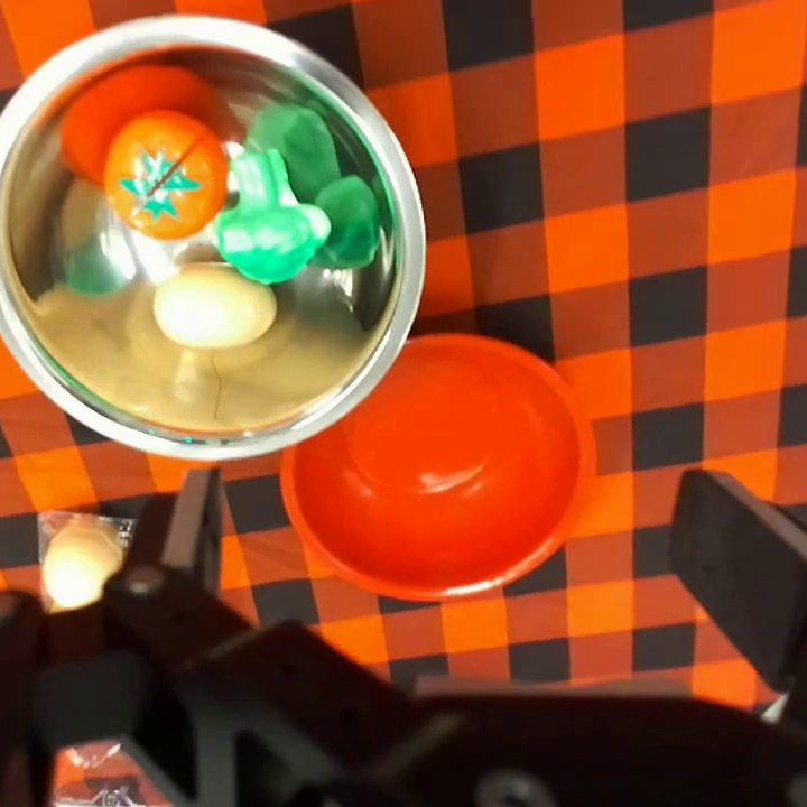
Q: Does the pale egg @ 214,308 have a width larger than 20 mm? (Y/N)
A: Y
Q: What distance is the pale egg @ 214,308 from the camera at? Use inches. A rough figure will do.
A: ~16 in
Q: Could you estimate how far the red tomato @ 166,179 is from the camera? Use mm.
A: ~370 mm
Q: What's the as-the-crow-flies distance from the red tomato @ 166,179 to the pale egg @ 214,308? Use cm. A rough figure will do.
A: ~7 cm
